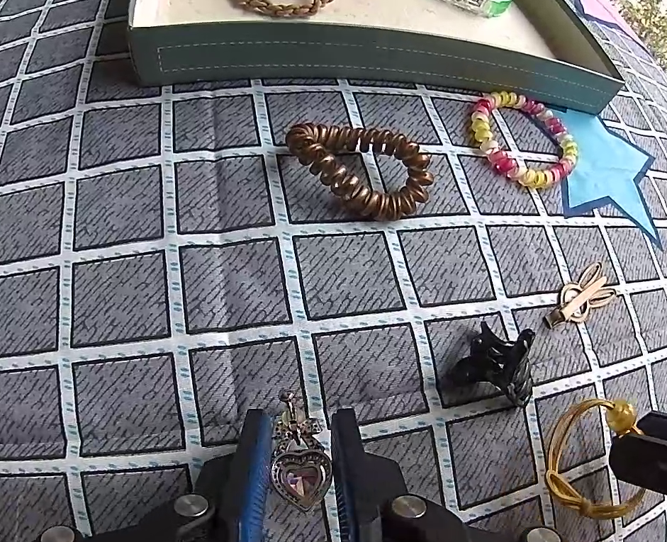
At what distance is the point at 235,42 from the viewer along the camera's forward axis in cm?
16.9

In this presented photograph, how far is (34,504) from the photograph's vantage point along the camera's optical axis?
10.6 cm

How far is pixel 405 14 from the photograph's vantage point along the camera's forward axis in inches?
9.34

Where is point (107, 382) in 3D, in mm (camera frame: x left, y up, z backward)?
(75, -37, -129)

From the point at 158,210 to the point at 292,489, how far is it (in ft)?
0.369

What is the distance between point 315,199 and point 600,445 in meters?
0.163

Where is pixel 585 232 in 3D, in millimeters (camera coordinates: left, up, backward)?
(-131, 22, -201)

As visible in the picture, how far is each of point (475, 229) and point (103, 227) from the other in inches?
6.01

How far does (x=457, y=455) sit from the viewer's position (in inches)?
5.64

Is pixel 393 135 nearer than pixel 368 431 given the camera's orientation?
No

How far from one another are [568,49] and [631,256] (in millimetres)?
163

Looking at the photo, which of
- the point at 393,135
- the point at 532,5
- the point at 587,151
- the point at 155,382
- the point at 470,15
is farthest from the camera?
the point at 532,5

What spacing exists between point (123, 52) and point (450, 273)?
0.194 m

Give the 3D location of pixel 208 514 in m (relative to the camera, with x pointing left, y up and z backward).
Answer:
(0.024, -0.047, -0.072)

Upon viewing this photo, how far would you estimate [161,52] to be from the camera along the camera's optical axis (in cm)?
16.5

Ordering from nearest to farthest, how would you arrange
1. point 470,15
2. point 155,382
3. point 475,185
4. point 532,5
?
1. point 155,382
2. point 475,185
3. point 470,15
4. point 532,5

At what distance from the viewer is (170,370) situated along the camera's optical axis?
13.5 cm

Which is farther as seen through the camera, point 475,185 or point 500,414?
point 475,185

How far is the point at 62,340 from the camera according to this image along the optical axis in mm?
130

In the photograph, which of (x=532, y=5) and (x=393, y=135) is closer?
(x=393, y=135)

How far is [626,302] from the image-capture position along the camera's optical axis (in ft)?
0.623

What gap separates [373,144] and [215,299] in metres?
0.088

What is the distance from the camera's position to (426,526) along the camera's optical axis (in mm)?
70
